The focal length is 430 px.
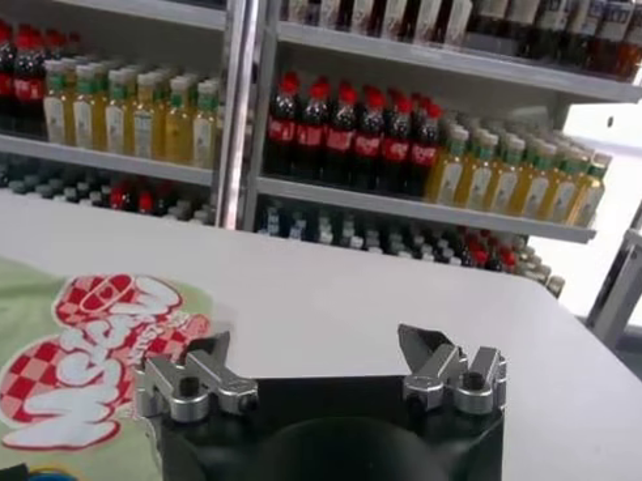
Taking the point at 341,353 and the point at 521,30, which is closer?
the point at 341,353

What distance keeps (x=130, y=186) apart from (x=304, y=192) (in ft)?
1.652

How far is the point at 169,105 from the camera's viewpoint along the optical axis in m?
1.038

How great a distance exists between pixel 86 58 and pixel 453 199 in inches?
40.31

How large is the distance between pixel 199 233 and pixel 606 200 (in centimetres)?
158.9

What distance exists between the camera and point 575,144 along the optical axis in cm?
117.8

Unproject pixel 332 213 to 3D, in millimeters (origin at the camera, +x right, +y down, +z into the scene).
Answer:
(34, -81, 1319)

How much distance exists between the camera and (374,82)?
1.321 metres

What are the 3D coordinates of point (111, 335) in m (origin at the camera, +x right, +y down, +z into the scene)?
(-0.151, 0.068, 0.306)

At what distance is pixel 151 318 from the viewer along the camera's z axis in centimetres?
33.3

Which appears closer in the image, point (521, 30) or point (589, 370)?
point (589, 370)

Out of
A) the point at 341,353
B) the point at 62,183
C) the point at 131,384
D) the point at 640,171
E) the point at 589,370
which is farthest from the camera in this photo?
the point at 640,171

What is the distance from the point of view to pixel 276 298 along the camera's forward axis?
1.424ft

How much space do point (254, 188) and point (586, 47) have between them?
0.852 metres

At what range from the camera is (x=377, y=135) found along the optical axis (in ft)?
3.484

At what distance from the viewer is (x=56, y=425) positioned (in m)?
0.247

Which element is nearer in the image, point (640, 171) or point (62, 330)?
point (62, 330)

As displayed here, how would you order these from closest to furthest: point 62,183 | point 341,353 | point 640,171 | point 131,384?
point 131,384 → point 341,353 → point 62,183 → point 640,171

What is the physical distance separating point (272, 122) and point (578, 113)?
0.990 meters

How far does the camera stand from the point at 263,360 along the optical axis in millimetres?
345

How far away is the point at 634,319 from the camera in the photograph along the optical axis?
2012mm

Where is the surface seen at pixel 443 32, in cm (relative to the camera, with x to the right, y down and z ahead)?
(28.6, -48.6, 102.3)

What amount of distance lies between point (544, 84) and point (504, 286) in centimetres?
69.3
